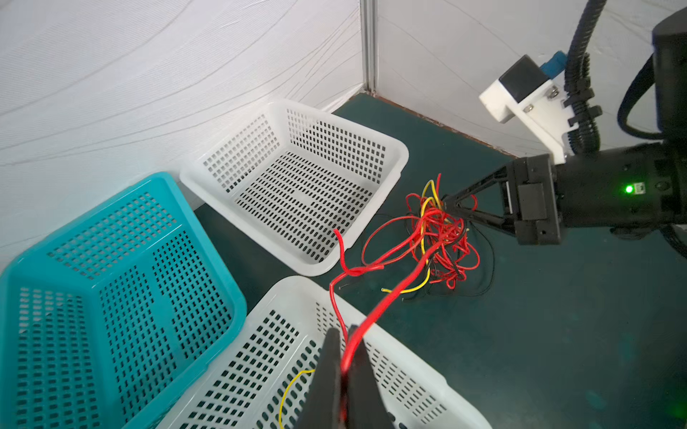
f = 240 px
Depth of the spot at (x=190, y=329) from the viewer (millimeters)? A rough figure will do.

About 380 mm

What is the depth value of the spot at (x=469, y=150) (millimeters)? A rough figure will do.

About 516 mm

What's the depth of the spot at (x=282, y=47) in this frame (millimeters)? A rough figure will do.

About 503 mm

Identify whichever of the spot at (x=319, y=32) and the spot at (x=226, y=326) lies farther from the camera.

The spot at (x=319, y=32)

